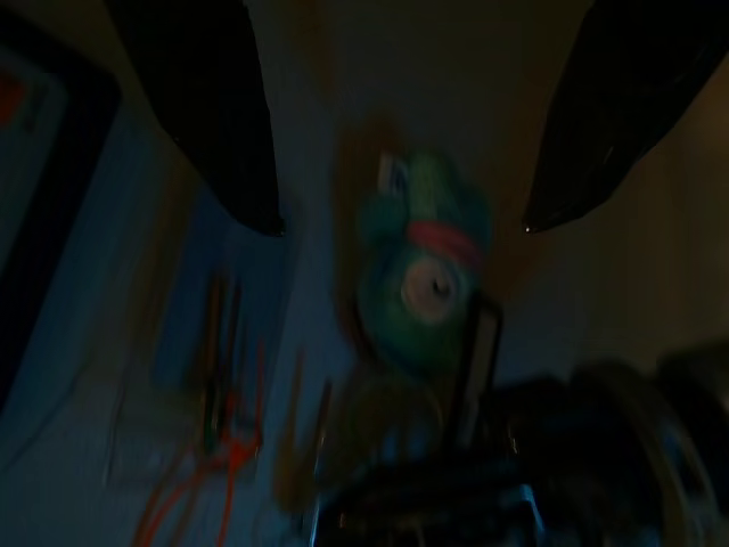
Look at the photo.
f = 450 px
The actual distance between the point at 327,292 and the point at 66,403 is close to 101 millimetres.
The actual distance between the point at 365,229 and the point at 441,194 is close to 34 millimetres.
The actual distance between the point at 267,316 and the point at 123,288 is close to 53 millimetres.
